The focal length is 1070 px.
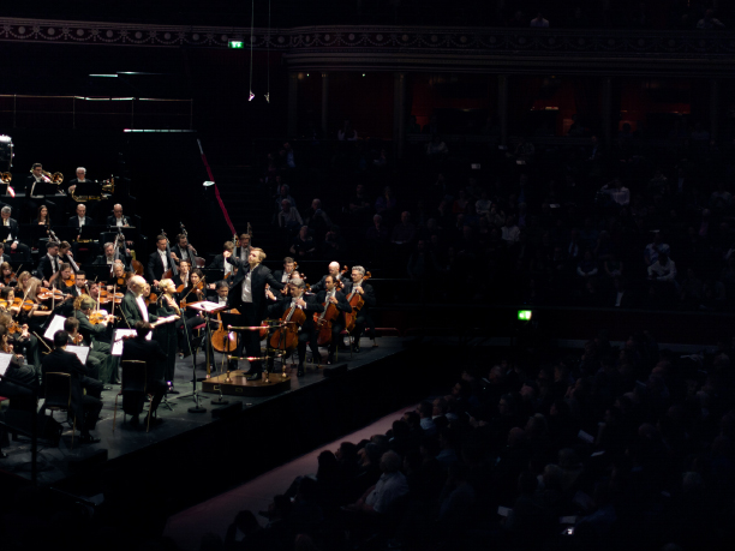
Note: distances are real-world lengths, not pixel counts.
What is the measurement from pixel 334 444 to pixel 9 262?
5.26 meters

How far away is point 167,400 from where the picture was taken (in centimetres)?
1274

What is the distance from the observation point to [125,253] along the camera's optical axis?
52.8 ft

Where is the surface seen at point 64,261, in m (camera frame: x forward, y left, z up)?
(14.77, 4.20, 0.20)

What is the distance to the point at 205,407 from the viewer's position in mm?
12509

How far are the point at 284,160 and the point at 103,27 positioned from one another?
5.11m

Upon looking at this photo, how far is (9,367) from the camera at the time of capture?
10.8 meters

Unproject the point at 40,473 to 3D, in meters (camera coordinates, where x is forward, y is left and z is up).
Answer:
(10.16, 3.12, -1.89)

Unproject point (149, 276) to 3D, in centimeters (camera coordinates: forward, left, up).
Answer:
(1609, 329, -2)

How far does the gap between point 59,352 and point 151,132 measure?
35.4ft

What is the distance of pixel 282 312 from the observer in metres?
14.2

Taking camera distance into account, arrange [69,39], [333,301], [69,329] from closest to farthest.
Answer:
[69,329], [333,301], [69,39]

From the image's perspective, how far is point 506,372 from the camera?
40.3 feet

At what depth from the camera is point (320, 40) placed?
22.7 m

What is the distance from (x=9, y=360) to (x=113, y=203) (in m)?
9.48

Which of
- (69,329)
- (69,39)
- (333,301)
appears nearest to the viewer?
(69,329)

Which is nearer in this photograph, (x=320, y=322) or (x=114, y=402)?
(x=114, y=402)

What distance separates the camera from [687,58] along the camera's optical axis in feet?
73.0

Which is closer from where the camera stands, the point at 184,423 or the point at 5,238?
the point at 184,423

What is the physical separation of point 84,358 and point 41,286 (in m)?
2.62

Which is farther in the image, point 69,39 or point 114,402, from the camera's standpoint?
point 69,39

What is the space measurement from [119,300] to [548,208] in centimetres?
853

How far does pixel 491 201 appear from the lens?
770 inches
